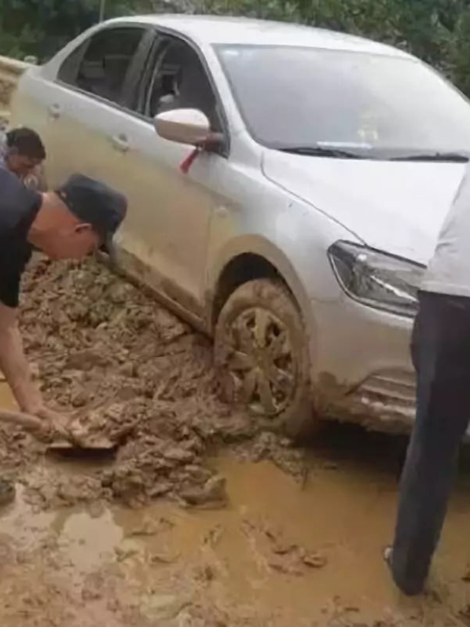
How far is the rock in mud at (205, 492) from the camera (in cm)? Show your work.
Opposite edges: (179, 493), (226, 493)
Real size: about 17.6 cm
Apparent size = 226 - 179 = 47 px
Focal length: about 1130 px
Distance from the camera = focal length * real size / apparent size = 1130 * 17.6 / 47 = 423.1 cm
